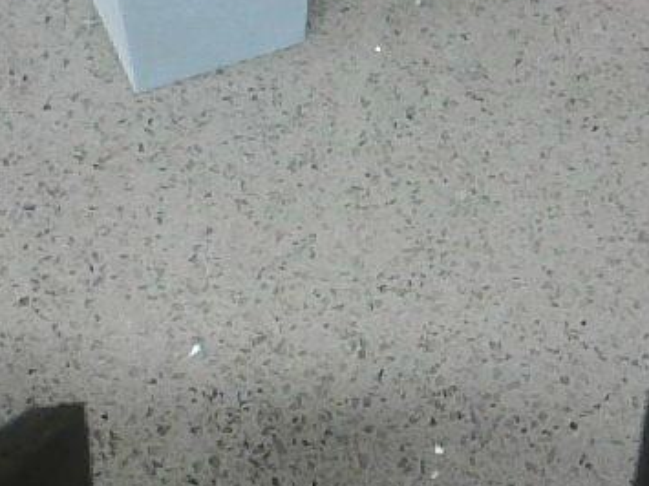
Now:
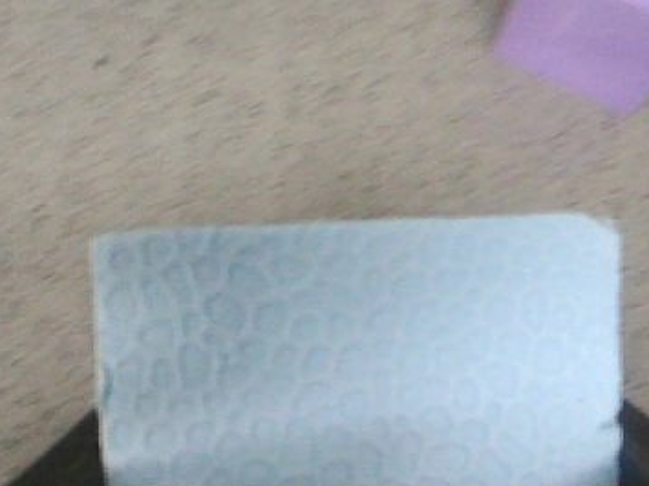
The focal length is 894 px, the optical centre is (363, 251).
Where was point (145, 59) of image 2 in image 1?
out of view
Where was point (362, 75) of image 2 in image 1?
out of view
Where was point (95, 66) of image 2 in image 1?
out of view
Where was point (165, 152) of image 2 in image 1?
out of view
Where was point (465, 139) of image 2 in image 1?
out of view
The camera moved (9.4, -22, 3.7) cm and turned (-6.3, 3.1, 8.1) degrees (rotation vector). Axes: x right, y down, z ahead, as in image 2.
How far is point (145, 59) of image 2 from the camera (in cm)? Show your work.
Match in image 1: out of view, so can't triangulate
Depth by eye ≈ 33.0 cm
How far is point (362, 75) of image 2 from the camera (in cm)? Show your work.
Match in image 1: out of view, so can't triangulate
Depth by eye ≈ 33.8 cm
